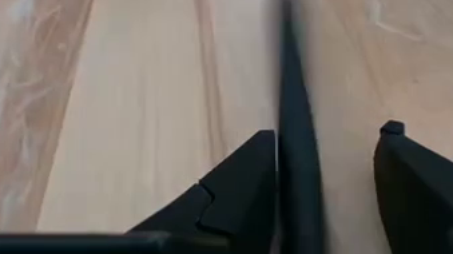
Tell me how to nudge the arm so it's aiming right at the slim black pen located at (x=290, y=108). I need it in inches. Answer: left 0.3, up 0.1
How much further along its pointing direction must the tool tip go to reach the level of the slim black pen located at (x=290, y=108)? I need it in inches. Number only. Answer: 0.6
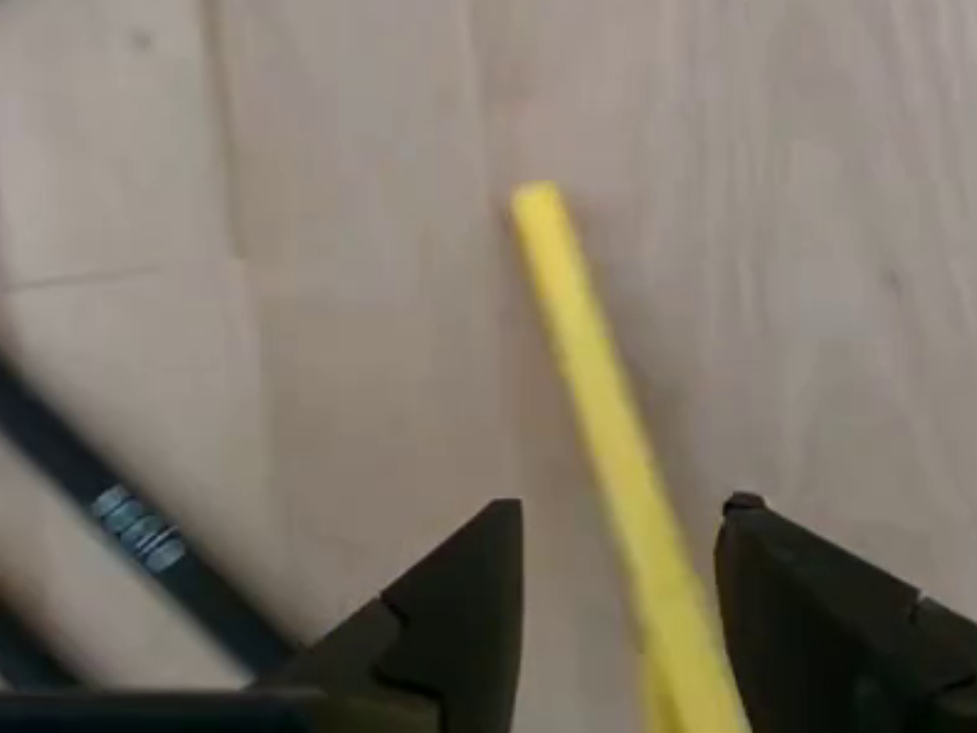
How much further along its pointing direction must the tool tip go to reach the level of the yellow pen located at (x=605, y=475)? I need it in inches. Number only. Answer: 1.1
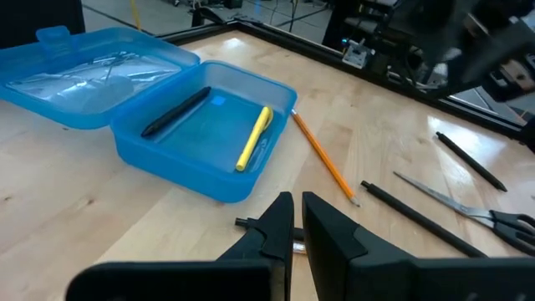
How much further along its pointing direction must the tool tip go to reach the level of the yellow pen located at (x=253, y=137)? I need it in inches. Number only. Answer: 7.2
